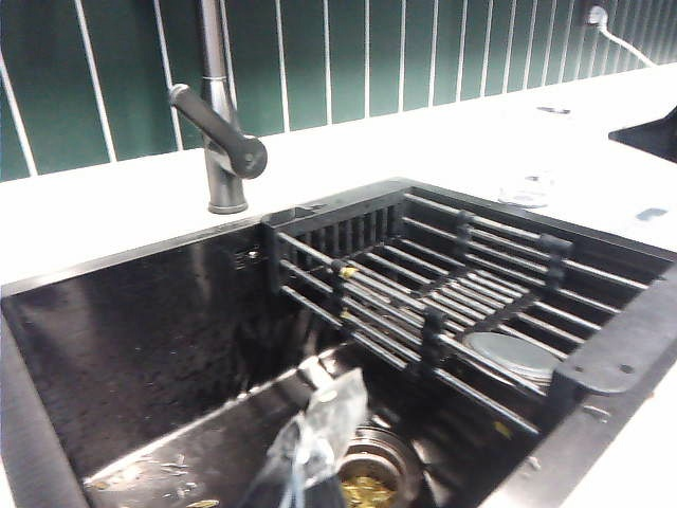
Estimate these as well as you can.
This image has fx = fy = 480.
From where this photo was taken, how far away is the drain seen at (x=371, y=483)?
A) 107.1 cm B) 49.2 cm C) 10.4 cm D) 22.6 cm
B) 49.2 cm
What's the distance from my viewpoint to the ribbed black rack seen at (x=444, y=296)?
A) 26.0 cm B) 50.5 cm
B) 50.5 cm
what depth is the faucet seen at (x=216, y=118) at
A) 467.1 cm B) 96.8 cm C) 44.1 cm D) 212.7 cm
C) 44.1 cm
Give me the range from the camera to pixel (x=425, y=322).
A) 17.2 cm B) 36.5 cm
B) 36.5 cm
